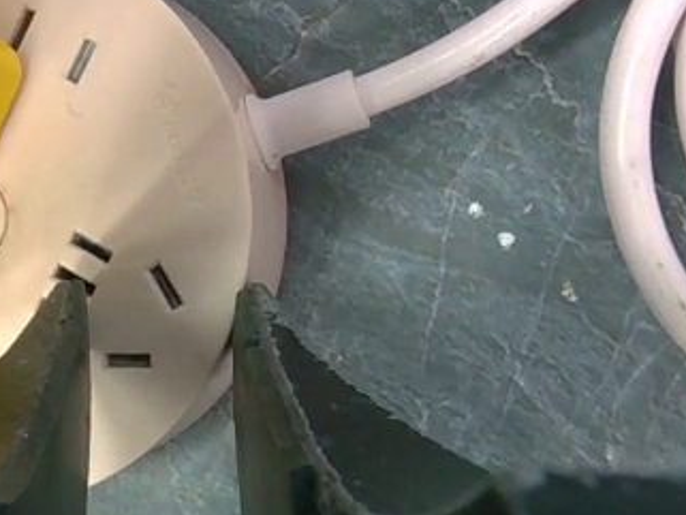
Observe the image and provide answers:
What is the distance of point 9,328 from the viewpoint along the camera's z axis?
0.150m

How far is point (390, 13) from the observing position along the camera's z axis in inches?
6.77

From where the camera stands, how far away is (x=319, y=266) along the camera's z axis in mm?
173

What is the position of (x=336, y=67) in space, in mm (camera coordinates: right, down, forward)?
(-2, -36, 173)

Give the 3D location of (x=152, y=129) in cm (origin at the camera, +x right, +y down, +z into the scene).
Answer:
(-3.1, -2.1, 14.6)

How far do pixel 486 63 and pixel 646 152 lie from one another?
28mm

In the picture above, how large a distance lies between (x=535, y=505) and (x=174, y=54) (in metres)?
0.121

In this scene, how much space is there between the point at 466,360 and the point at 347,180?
3.8 centimetres

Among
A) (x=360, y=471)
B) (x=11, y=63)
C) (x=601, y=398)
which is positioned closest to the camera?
(x=360, y=471)

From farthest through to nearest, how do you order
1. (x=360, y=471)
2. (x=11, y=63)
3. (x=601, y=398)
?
(x=601, y=398)
(x=11, y=63)
(x=360, y=471)

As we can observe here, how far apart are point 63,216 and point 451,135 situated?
0.070 m

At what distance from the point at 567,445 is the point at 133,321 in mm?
76

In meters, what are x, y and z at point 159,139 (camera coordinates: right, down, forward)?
(-0.030, -0.019, 0.146)

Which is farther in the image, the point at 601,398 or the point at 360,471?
the point at 601,398

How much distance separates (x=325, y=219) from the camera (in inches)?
6.82

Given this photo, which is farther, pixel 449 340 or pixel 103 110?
pixel 449 340

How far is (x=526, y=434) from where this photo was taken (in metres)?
0.168

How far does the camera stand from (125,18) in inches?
5.72

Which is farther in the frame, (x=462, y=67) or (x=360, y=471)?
(x=462, y=67)

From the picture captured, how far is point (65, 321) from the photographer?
12.0 centimetres

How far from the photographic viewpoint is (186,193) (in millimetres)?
145

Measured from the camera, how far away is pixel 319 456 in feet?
0.269

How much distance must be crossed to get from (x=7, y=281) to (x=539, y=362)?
3.62 inches
